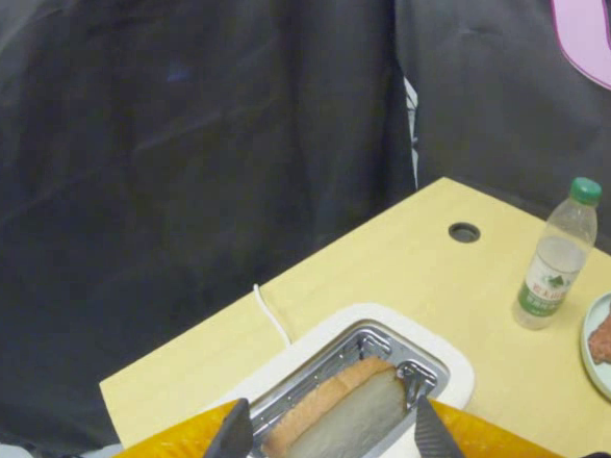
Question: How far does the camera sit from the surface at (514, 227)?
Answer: Its depth is about 514 millimeters.

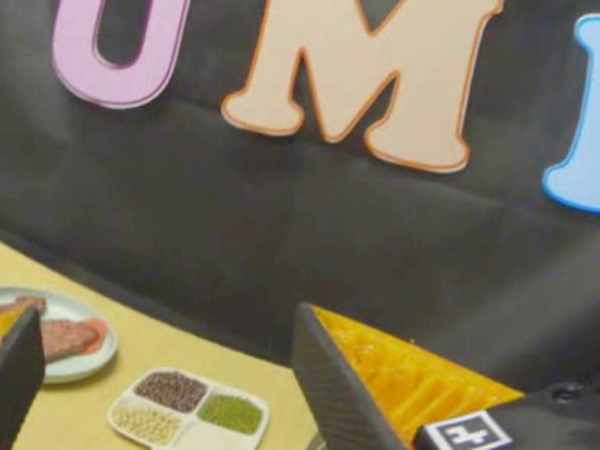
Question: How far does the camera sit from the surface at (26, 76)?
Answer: Its depth is about 699 millimeters.

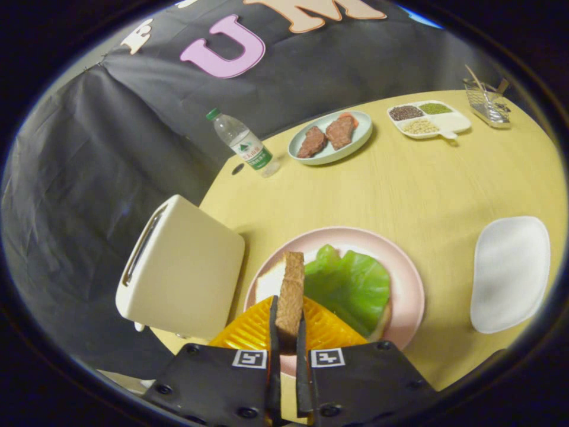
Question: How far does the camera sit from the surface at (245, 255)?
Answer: Its depth is about 327 millimeters.

